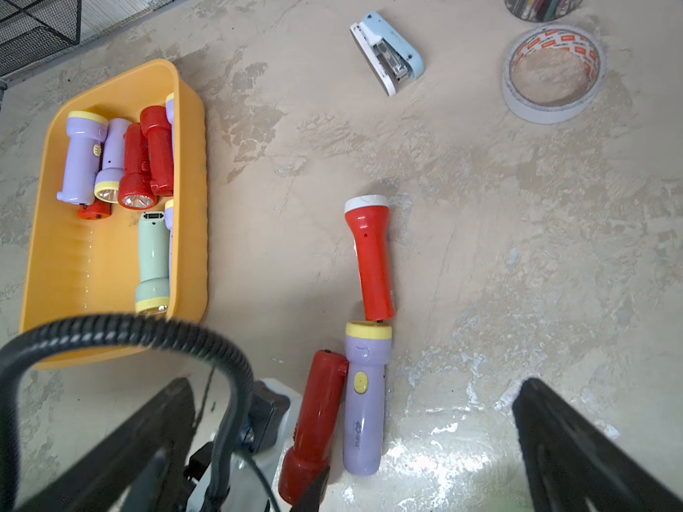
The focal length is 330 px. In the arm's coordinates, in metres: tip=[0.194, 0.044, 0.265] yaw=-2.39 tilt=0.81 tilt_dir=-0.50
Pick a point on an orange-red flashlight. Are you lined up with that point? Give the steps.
Orange-red flashlight: at (371, 263)
Going straight down, the gripper lands at: (440, 346)
Offset right in the image ≈ -0.060 m
Offset up in the image ≈ 0.074 m
Image right, in the arm's axes = (cos(yaw), sin(yaw)) = (cos(-2.39), sin(-2.39)) = (-0.731, -0.683)
Image up, in the arm's axes = (-sin(yaw), cos(yaw)) = (0.683, -0.731)
Move = offset right * image right + offset up * image up = -0.060 * (-0.731, -0.683) + 0.074 * (0.683, -0.731) = (0.094, -0.013) m
New position = tip + move = (0.194, 0.044) + (0.094, -0.013) = (0.288, 0.031) m
Distance to move = sqrt(0.094^2 + (-0.013)^2) = 0.095 m
Lined up (within 0.02 m)? 0.095 >= 0.02, so no
